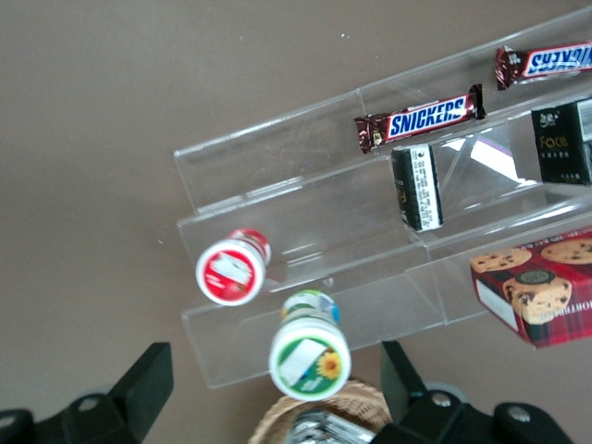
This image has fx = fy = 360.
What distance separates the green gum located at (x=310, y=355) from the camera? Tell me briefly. It's about 23.9 centimetres away.
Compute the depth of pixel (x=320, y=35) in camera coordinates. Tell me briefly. Close to 42.5 centimetres.
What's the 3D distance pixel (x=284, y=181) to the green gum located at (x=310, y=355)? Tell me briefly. I'd say 25.6 centimetres.
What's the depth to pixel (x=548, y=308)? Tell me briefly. The camera is 22.6 centimetres from pixel (x=548, y=308).
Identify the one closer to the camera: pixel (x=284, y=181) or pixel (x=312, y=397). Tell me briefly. I'd say pixel (x=312, y=397).
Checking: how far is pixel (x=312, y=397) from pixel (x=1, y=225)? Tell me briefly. It comes to 48.3 centimetres.
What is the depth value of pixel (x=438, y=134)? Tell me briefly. Somewhere near 41.9 centimetres.
